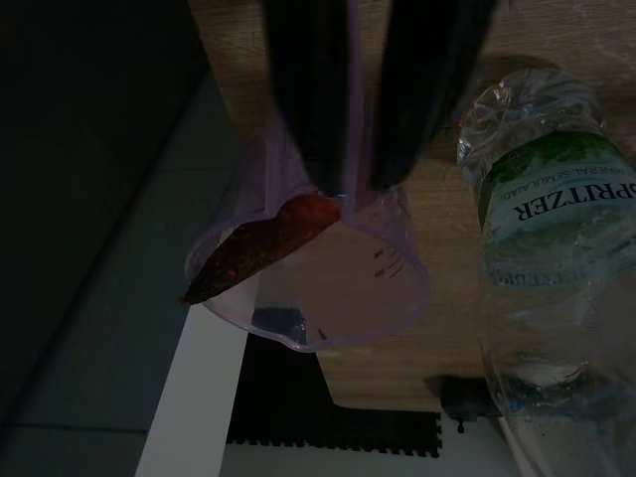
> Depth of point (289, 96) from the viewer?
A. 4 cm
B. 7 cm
B. 7 cm
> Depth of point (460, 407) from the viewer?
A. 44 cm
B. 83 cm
A. 44 cm
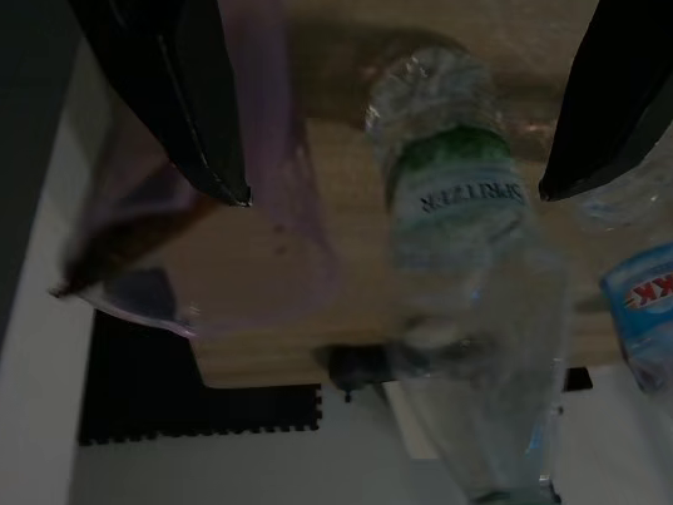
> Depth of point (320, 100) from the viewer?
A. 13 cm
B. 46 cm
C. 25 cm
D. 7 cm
C. 25 cm
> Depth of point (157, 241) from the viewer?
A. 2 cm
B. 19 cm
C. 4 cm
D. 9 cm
B. 19 cm
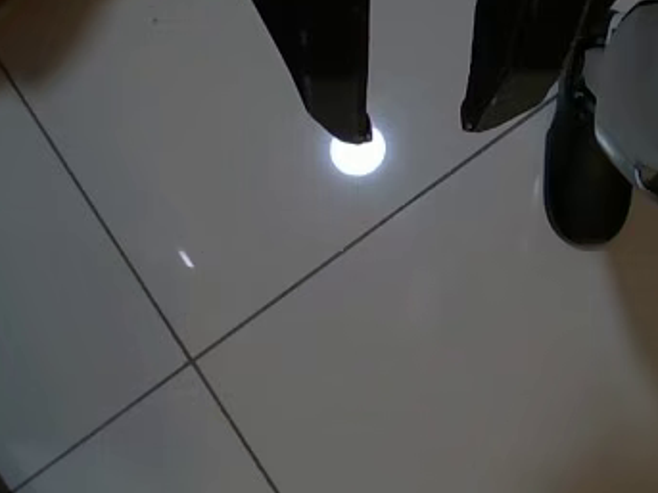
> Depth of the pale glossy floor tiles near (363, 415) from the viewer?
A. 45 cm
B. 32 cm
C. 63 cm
C. 63 cm
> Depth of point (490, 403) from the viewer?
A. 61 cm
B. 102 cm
A. 61 cm
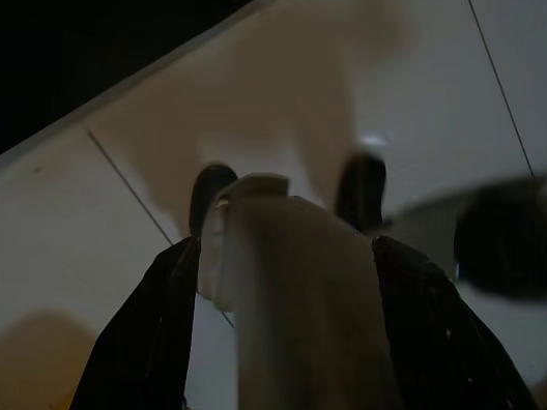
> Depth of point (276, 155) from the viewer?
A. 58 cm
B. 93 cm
A. 58 cm
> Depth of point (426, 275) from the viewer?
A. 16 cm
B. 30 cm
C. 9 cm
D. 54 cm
C. 9 cm
